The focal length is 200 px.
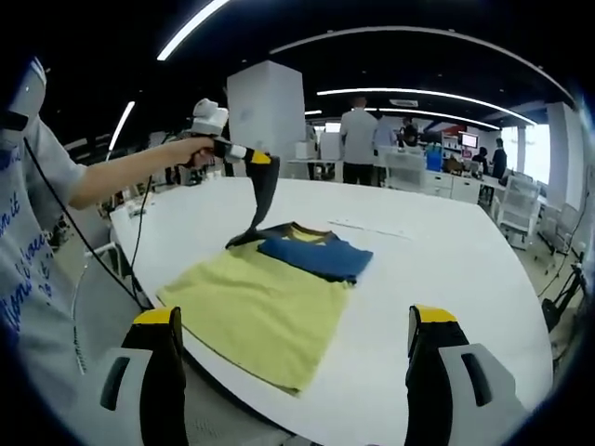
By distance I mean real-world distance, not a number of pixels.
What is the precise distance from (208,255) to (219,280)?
0.480 feet

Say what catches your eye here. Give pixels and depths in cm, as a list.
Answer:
- table (446, 269): 36.5 cm
- yellow garment (257, 317): 31.3 cm
- dark sleeve (261, 201): 42.6 cm

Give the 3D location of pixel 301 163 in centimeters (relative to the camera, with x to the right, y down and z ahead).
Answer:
(13.3, -110.5, 354.2)

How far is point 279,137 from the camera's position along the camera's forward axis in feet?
9.935

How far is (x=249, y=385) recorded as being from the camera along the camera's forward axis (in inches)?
7.63

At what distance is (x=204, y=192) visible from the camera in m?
1.271

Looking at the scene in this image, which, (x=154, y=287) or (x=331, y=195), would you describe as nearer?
(x=154, y=287)

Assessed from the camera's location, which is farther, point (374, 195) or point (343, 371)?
point (374, 195)

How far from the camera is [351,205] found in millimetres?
821

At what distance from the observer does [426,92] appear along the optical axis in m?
3.140

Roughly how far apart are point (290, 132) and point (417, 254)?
128.06 inches

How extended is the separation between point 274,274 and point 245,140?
3.218 metres

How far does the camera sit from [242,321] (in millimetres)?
305

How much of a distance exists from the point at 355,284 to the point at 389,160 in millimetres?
1808

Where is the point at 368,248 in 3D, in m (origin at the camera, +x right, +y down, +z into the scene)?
(0.201, 0.068, 0.504)

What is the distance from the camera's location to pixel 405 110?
182.48 inches

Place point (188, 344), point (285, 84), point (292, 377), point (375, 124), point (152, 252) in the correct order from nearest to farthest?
1. point (292, 377)
2. point (188, 344)
3. point (152, 252)
4. point (375, 124)
5. point (285, 84)

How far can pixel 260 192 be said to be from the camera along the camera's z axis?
41.9 centimetres
